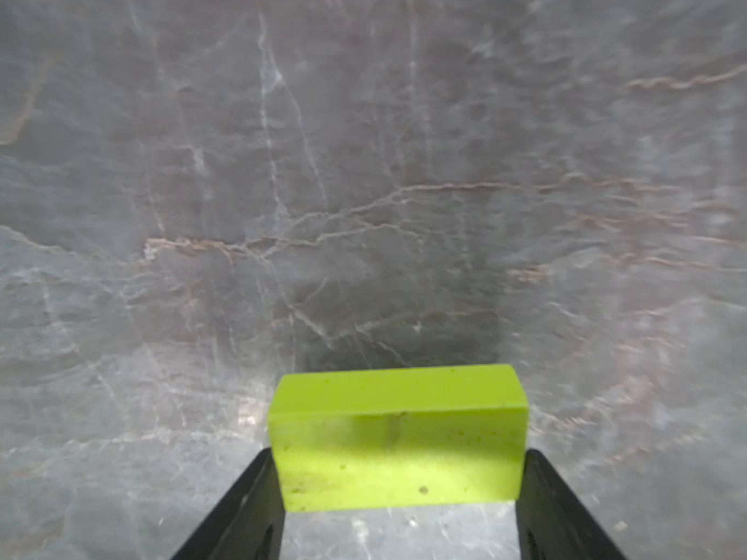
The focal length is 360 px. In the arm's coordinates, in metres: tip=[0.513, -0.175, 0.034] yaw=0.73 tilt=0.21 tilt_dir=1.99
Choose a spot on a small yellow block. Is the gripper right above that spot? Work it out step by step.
Small yellow block: at (402, 436)
Spot straight below the gripper: (398, 471)
Offset right in the picture ~ 0.001 m
Offset up in the picture ~ 0.014 m
Picture right, in the arm's axes = (cos(yaw), sin(yaw)) = (cos(0.73), sin(0.73)) = (0.745, 0.667)
Picture up, in the arm's axes = (-sin(yaw), cos(yaw)) = (-0.667, 0.745)
Move = offset right * picture right + offset up * picture up = 0.001 * (0.745, 0.667) + 0.014 * (-0.667, 0.745) = (-0.009, 0.011) m
Target = tip + move = (0.513, -0.175) + (-0.009, 0.011) = (0.504, -0.164) m
Length of the move = sqrt((-0.009)**2 + 0.011**2) = 0.014 m
Lined up (within 0.02 m)? 0.014 < 0.02, so yes
